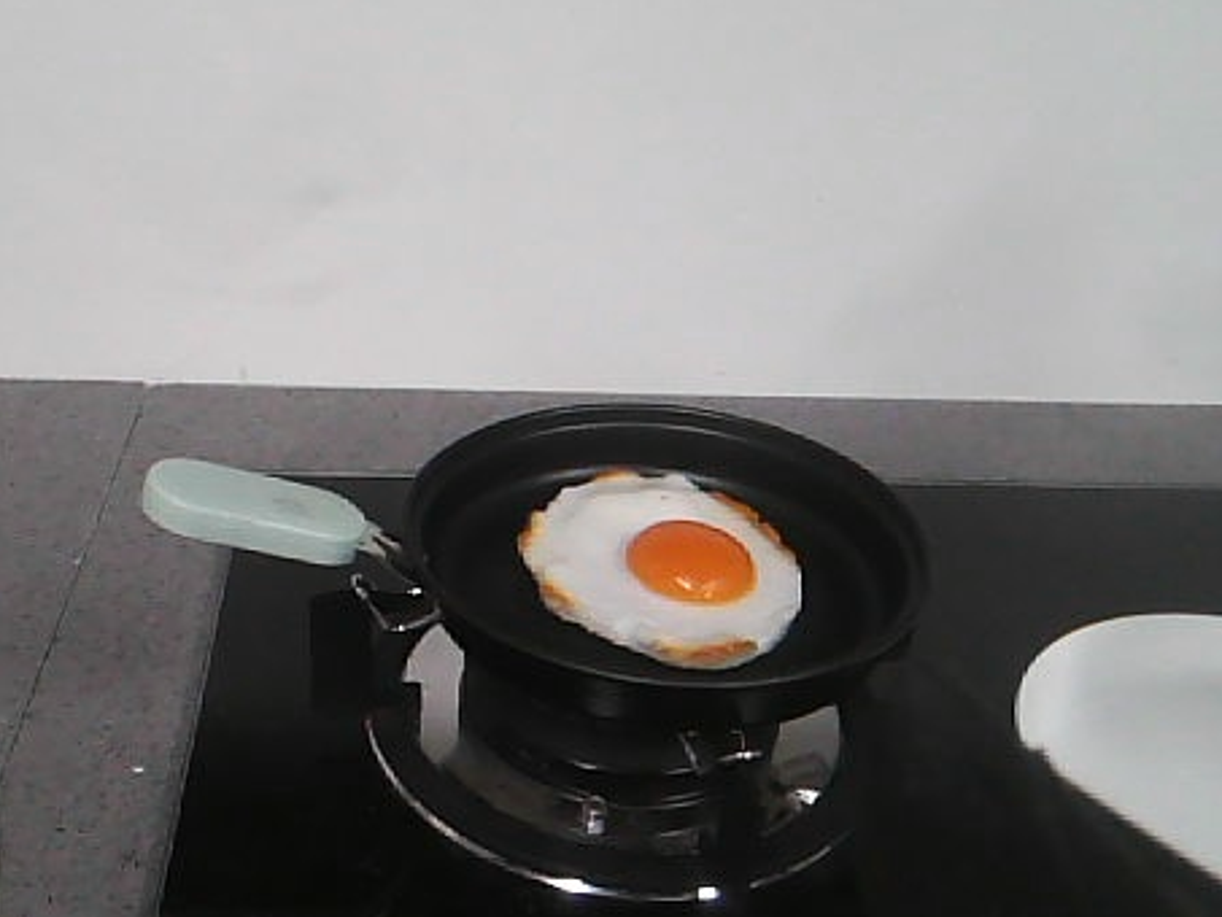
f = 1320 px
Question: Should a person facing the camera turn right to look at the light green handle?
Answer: yes

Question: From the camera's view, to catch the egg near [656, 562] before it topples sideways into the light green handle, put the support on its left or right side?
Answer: left

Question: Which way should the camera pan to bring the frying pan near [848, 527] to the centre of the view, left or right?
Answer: right

